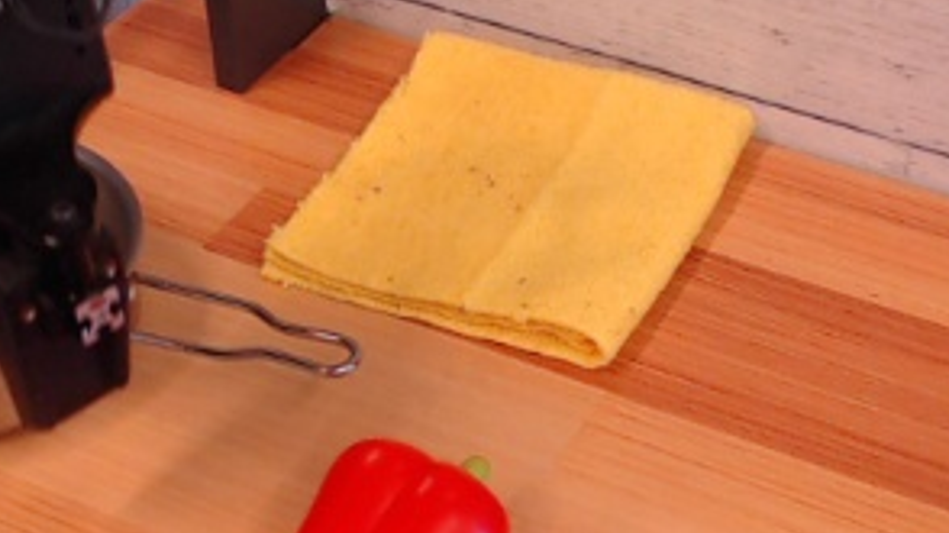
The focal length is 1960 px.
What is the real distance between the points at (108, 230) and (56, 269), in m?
0.014
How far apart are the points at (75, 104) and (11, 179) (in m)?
0.027
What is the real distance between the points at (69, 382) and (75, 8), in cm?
8.4
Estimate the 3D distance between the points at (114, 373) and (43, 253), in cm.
5.0
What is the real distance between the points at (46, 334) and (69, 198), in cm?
3.3
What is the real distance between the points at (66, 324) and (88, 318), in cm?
0.8
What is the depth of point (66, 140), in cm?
41.2
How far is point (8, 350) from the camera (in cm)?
42.1
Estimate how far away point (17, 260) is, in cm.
40.7
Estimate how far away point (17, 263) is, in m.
0.407
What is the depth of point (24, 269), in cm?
40.5
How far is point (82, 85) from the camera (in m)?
0.423
